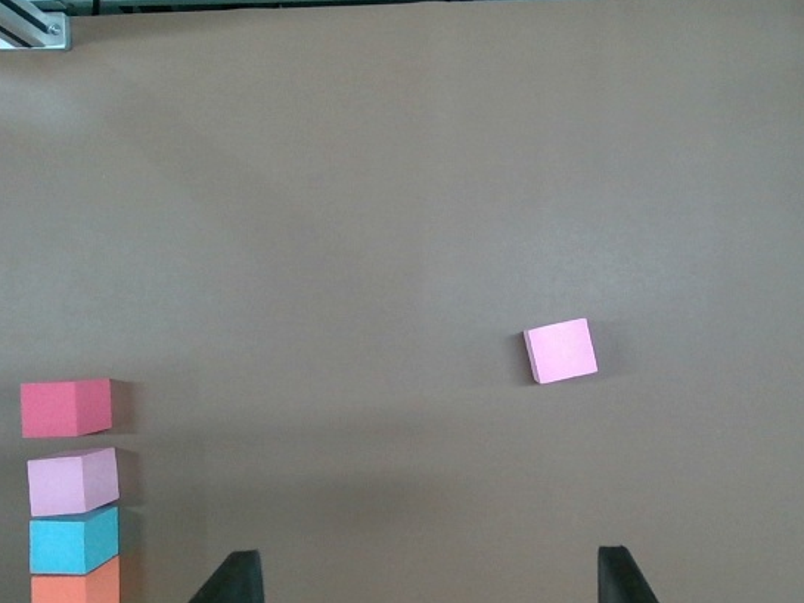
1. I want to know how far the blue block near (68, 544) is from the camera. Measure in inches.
24.2 in.
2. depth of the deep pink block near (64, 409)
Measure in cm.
61.2 cm.
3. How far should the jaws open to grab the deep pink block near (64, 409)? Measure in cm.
5.8 cm.
